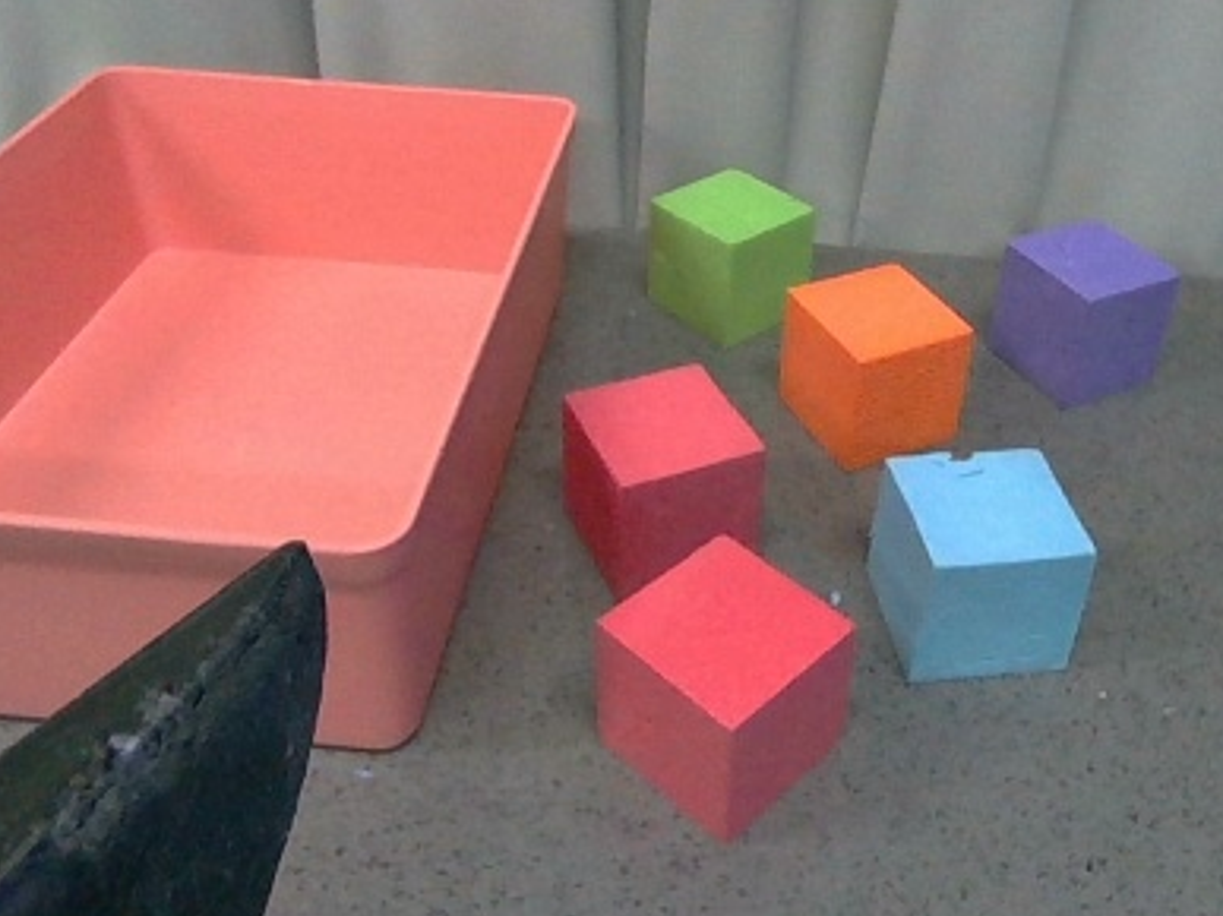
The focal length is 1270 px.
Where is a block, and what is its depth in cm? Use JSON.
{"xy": [722, 668], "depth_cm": 38.5}
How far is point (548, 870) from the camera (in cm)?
38.7
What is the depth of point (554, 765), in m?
0.42
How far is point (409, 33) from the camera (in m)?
0.67
